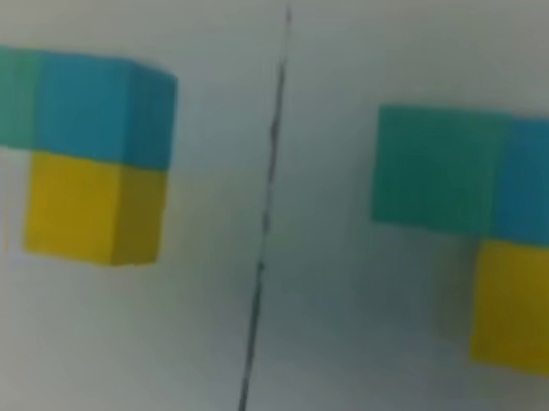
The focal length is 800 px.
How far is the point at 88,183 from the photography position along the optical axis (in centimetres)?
30.2

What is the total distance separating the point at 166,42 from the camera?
340 mm

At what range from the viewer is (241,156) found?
0.329m

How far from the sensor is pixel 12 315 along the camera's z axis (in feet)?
1.210

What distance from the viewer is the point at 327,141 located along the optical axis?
317 mm

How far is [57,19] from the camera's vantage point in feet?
1.172

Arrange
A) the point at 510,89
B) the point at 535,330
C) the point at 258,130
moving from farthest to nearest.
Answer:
the point at 258,130
the point at 510,89
the point at 535,330

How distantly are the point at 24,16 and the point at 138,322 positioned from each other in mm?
147

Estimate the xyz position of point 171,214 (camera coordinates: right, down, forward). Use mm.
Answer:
(-44, 4, 340)

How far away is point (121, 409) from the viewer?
0.351 meters

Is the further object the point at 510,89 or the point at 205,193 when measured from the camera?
the point at 205,193

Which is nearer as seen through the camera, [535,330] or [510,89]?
[535,330]

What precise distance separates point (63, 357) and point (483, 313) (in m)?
0.194

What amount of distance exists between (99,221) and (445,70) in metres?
0.142

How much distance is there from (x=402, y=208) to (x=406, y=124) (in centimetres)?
2.8

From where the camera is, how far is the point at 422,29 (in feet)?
1.001

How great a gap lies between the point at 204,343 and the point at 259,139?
0.089 meters

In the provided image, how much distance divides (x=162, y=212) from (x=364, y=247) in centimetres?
8.8

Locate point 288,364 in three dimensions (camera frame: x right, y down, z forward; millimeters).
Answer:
(6, 65, 324)

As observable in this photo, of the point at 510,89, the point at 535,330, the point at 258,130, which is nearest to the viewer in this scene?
the point at 535,330

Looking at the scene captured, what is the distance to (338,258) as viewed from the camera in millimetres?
316

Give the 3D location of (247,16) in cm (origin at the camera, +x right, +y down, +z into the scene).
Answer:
(-1.1, -7.7, 32.7)

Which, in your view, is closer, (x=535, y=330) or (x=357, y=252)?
(x=535, y=330)
